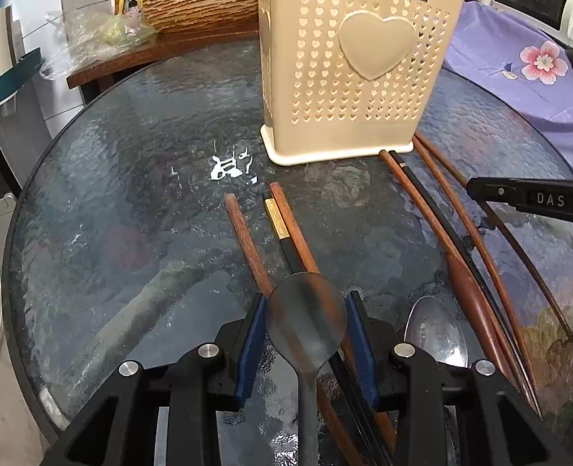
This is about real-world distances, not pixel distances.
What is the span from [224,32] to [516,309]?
0.751 metres

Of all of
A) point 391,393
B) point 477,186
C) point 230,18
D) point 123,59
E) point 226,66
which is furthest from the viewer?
point 230,18

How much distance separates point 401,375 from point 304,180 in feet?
0.507

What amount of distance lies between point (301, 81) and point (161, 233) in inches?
5.20

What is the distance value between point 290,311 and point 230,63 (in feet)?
1.339

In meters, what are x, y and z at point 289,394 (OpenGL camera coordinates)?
(0.000, -0.075, -0.112)

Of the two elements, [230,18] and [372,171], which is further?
[230,18]

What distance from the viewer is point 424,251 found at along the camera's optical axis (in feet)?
0.528

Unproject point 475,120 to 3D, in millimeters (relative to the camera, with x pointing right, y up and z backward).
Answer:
(261, 158, -295)

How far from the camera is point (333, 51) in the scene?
0.139 meters

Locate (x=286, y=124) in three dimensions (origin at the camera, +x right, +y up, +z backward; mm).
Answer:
(-1, 75, -182)

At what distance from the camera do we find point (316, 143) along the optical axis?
20.2cm

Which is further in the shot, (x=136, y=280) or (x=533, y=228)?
(x=533, y=228)

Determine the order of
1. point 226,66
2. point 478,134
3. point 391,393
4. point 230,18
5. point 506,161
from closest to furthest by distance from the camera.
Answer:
point 391,393, point 506,161, point 478,134, point 226,66, point 230,18

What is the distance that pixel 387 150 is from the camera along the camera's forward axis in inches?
8.66

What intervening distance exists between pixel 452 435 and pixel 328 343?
9.1cm

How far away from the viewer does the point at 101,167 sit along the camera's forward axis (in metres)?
0.212

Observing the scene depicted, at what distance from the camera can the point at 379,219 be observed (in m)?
0.177

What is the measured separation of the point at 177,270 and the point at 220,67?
351 millimetres

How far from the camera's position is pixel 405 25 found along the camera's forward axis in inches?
4.99

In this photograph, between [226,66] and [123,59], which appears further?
[123,59]

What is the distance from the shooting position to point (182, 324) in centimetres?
13.2

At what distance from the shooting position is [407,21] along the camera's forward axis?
124 mm
